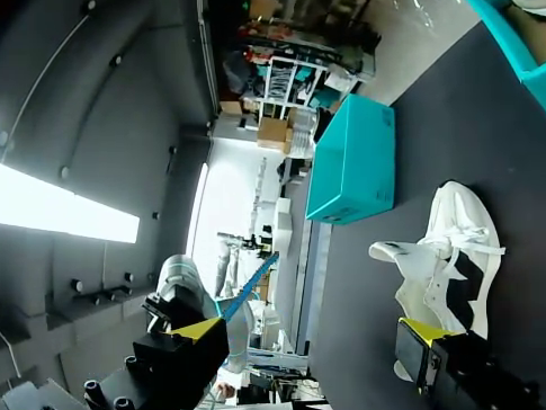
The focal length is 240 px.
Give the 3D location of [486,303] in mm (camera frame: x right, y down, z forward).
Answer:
(277, 122, 194)

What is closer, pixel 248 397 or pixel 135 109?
pixel 135 109

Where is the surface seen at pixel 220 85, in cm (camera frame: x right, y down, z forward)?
(-120.3, -256.1, 452.4)

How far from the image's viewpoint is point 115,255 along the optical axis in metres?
3.227

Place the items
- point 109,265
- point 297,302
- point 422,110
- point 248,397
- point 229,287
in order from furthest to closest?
1. point 248,397
2. point 109,265
3. point 229,287
4. point 297,302
5. point 422,110

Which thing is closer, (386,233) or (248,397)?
(386,233)

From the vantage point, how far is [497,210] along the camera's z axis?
0.213 metres

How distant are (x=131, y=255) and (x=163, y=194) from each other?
1.595m

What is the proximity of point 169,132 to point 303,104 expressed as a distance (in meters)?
2.811

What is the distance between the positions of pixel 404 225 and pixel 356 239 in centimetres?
26.0

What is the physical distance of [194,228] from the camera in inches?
188.34

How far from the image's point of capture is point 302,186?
2022 millimetres

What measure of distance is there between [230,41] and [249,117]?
2.465 metres

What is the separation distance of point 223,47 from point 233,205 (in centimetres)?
307.4

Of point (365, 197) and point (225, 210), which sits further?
point (225, 210)

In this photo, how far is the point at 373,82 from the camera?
8.735ft

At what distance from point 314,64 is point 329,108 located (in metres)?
0.935

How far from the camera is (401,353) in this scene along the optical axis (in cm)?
8.5

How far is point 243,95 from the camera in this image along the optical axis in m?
3.841

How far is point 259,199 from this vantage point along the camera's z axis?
4.384m

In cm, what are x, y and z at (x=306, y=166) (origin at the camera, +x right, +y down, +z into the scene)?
(50.5, -60.1, 357.8)

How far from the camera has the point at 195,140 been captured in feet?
16.985

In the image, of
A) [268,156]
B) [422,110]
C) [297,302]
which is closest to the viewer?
[422,110]
